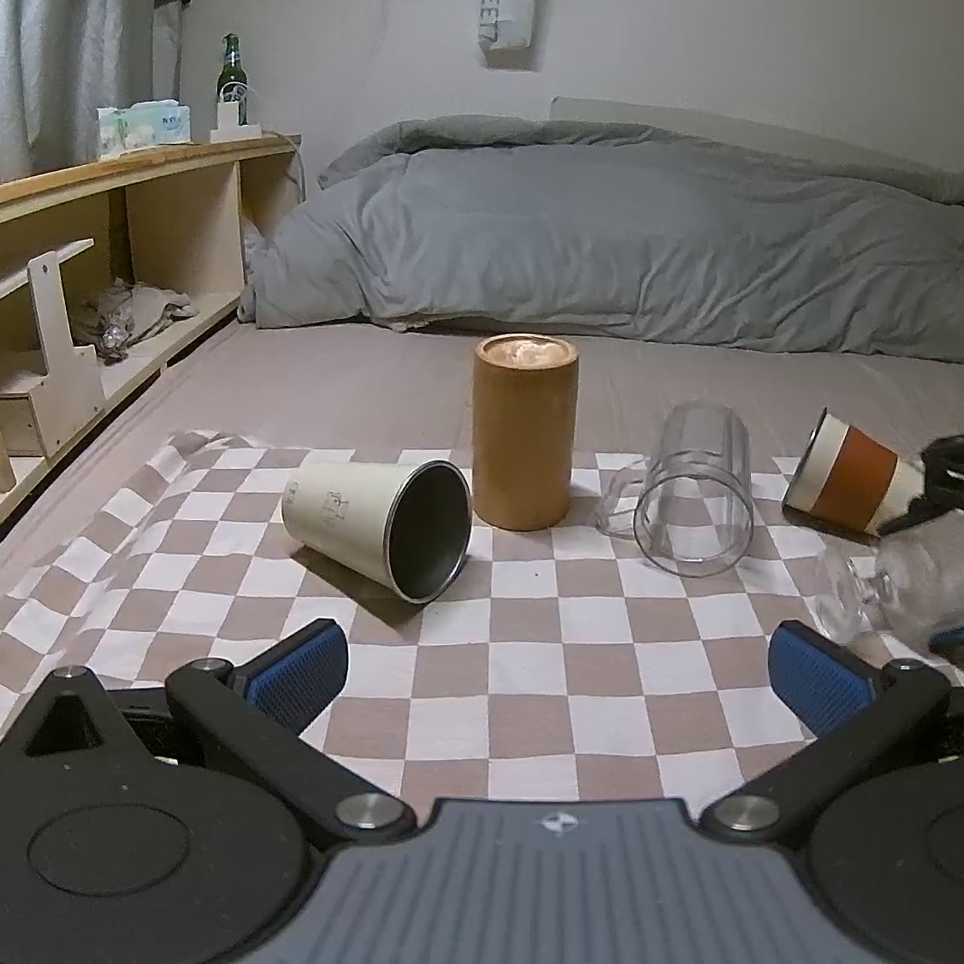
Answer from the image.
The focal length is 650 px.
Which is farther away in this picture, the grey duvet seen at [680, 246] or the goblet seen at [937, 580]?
grey duvet
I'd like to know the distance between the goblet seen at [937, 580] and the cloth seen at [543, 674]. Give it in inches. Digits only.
9.1
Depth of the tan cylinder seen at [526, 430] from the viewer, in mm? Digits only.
402
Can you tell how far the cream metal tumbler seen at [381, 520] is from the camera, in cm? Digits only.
32.5
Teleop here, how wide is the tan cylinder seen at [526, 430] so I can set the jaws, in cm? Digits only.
6.7
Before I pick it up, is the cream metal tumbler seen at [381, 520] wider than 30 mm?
Yes.
